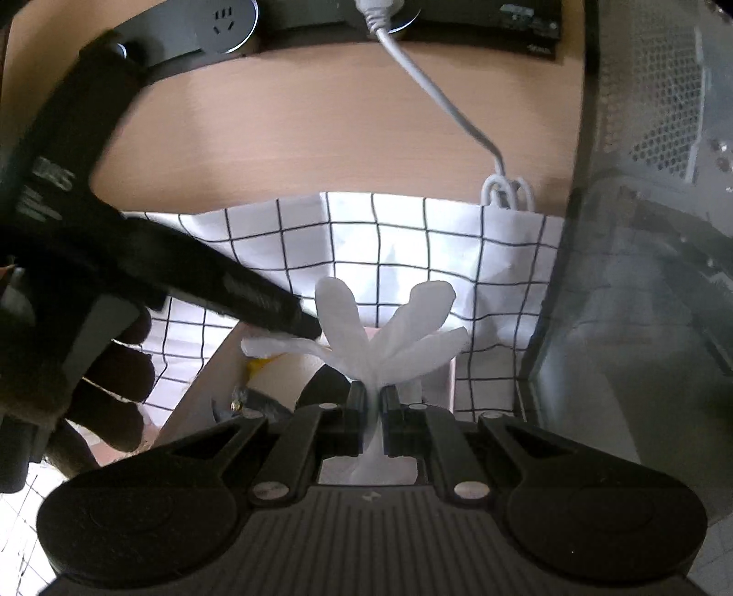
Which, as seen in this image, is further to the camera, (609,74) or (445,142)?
(445,142)

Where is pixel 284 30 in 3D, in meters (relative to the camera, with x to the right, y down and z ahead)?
(-0.072, -0.234, 0.209)

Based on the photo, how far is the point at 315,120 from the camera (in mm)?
263

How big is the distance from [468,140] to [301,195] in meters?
0.156

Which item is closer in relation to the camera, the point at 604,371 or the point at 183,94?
the point at 604,371

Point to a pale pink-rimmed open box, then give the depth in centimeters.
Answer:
[208, 371], 25.4 centimeters

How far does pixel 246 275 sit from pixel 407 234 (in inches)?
7.90

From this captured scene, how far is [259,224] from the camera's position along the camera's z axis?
291 mm

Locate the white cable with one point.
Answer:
(435, 92)

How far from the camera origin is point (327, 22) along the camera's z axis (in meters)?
0.202

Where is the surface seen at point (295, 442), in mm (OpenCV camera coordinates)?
(-17, 30, 73)

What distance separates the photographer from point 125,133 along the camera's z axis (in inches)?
10.66

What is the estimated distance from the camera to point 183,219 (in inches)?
10.60

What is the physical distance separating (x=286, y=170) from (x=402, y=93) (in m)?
0.125

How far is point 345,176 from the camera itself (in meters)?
0.288

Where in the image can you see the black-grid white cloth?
(412, 238)

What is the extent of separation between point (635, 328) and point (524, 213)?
11.7 cm

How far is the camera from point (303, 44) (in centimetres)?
22.2

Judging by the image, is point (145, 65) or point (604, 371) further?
point (145, 65)

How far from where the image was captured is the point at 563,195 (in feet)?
0.856
